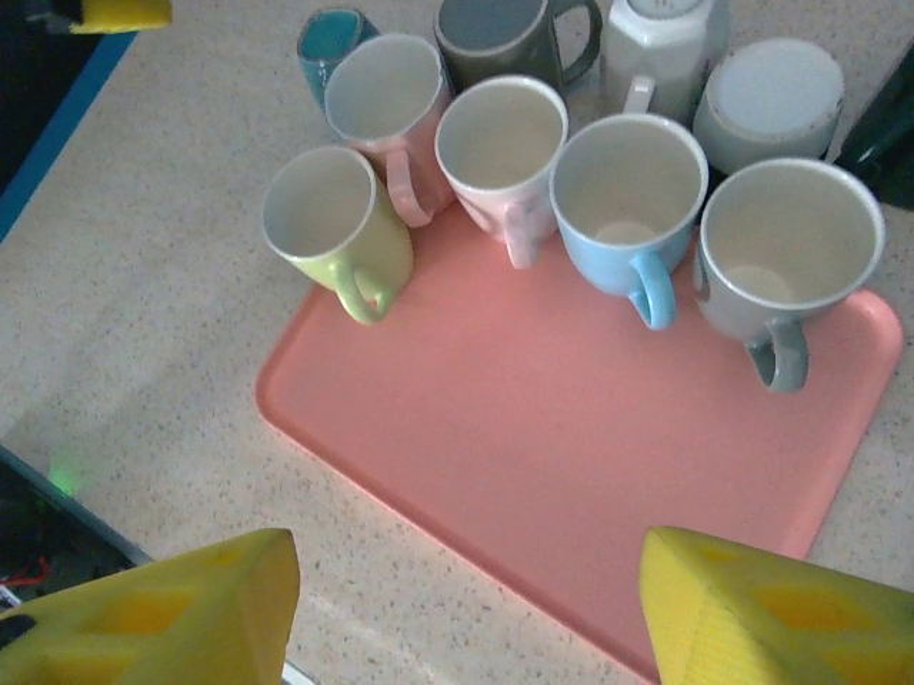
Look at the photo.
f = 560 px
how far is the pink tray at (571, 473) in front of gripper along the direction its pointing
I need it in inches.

8.7in

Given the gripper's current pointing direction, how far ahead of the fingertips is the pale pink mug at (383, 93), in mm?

338mm

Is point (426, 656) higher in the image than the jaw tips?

No

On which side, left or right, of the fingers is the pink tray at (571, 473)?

Right

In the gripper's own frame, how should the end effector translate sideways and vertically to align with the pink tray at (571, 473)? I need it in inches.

Right 2.8in and down 6.3in

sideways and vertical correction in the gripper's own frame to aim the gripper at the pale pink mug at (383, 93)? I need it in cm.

Left 5.3cm and up 6.1cm

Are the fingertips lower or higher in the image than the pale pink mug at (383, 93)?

Lower

